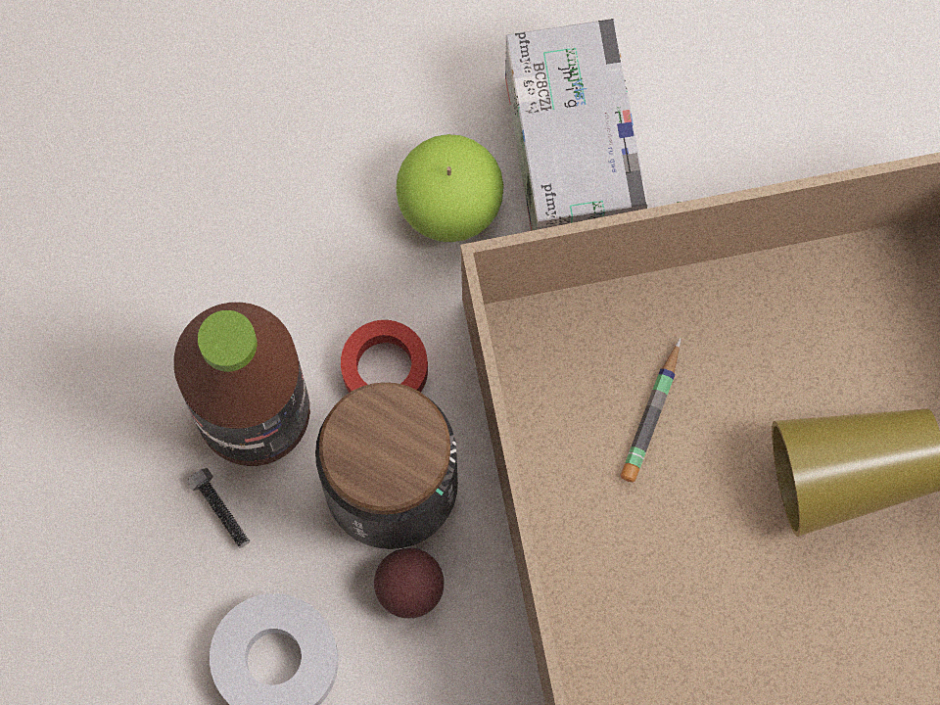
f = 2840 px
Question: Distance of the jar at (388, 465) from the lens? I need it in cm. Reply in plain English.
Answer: Relative to the camera, the jar at (388, 465) sits at a depth of 153cm.

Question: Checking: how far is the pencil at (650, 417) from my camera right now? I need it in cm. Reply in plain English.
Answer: Along the camera's viewing axis, the pencil at (650, 417) is 164cm out.

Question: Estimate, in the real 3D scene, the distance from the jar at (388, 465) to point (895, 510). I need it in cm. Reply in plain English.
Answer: The jar at (388, 465) and point (895, 510) are 31cm apart.

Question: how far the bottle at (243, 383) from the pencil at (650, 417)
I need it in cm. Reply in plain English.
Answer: As the crow flies, the bottle at (243, 383) to the pencil at (650, 417) is 26cm.

